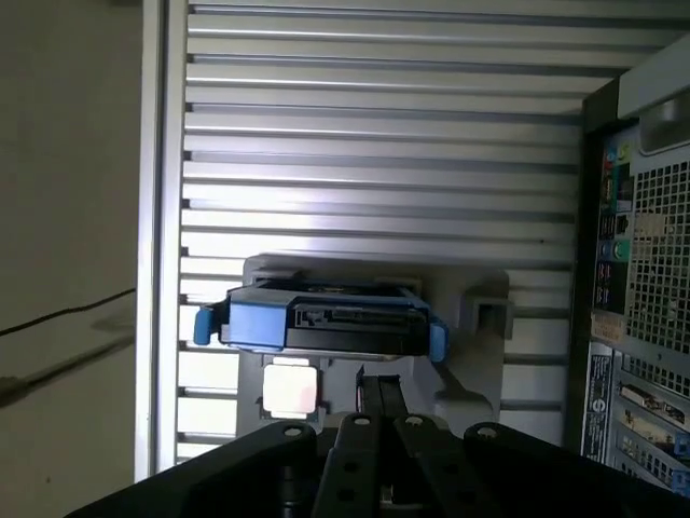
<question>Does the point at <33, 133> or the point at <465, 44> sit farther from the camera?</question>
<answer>point at <33, 133></answer>
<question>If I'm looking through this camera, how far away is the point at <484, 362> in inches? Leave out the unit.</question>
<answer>13.6</answer>
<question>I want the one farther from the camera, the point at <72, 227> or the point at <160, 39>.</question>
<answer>point at <72, 227></answer>
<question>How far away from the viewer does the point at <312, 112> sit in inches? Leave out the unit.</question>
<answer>13.7</answer>
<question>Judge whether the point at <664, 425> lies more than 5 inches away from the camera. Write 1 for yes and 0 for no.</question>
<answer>1</answer>
